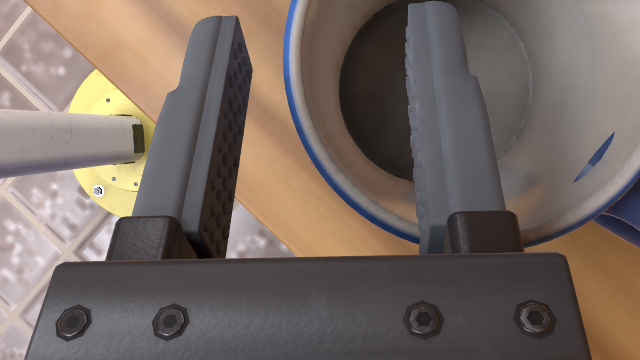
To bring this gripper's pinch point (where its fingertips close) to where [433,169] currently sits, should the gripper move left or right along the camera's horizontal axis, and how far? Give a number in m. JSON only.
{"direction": "right", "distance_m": 0.018}

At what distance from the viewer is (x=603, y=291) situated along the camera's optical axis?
0.210 meters

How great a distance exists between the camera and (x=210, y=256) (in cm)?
9.7

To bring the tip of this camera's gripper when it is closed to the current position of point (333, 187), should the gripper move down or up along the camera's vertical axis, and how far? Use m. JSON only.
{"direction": "down", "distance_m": 0.034}

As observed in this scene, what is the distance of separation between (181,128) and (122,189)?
1.076m

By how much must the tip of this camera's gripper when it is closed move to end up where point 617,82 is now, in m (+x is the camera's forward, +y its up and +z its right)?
(0.001, -0.010, 0.068)

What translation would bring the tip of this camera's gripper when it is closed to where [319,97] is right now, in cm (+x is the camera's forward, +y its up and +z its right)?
(1.3, -1.2, -0.1)

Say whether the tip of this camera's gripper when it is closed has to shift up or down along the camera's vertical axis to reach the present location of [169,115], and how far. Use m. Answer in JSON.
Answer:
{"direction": "down", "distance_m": 0.020}

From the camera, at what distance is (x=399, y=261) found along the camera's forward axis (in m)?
0.071

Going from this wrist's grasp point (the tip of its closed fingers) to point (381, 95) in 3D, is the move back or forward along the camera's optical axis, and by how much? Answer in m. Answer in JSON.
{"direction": "forward", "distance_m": 0.073}

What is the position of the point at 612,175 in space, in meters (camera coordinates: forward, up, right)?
(0.111, 0.001, 0.059)

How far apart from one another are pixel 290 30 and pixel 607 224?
11.2 cm

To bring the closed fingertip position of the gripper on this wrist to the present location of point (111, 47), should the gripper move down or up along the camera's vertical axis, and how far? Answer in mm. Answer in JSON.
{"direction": "up", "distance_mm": 21}

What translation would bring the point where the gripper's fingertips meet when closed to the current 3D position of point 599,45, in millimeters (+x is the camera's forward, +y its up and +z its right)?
(10, 1, 68)

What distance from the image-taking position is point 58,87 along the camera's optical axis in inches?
47.72

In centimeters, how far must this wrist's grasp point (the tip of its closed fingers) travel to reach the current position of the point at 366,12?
6.4

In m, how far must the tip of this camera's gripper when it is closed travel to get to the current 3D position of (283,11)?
0.093

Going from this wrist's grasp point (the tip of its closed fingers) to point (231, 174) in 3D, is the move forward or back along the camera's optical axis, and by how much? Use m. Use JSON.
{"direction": "back", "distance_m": 0.017}

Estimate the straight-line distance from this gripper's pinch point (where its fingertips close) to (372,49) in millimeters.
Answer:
75

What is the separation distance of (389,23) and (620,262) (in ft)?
0.409
